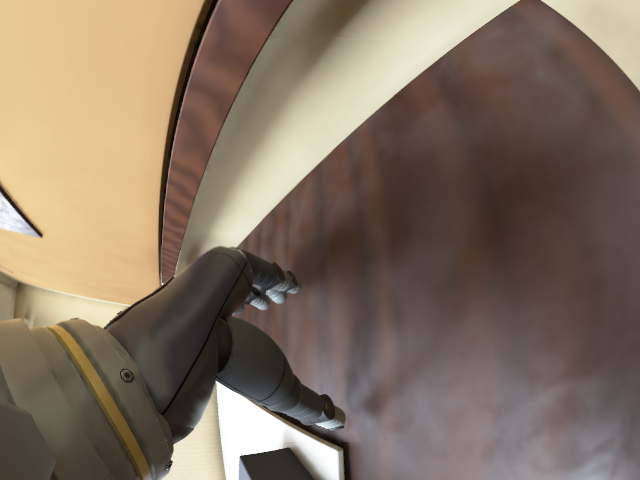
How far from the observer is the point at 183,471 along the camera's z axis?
1.047 feet

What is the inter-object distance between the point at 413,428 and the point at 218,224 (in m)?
0.471

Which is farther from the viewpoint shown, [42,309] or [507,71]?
[42,309]

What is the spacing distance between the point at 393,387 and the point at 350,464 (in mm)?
81

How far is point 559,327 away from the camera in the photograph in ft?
0.217

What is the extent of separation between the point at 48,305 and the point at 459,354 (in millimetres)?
3218

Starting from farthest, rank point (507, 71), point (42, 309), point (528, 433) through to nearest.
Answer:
point (42, 309) > point (507, 71) > point (528, 433)

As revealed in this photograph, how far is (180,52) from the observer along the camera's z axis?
0.136 m

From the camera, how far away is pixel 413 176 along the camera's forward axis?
0.147 m

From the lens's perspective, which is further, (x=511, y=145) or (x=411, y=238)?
(x=411, y=238)

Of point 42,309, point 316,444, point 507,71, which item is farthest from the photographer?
point 42,309

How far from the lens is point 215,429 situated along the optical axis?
0.399m

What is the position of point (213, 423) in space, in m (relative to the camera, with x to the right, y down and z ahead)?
(-0.217, 0.374, 0.402)

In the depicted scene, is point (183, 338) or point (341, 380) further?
point (341, 380)

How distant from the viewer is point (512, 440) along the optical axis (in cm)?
6.6

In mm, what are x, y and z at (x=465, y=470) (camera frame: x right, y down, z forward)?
(72, 114, 76)

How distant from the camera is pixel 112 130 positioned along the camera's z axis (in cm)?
18.8

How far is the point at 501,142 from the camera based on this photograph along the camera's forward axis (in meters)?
0.099

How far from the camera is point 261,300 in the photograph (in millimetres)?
215

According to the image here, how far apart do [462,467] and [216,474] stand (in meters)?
0.549

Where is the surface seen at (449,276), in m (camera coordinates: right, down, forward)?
(0.065, 0.018, 0.117)

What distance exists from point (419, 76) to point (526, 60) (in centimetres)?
8.1

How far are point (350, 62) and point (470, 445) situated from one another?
0.281 m
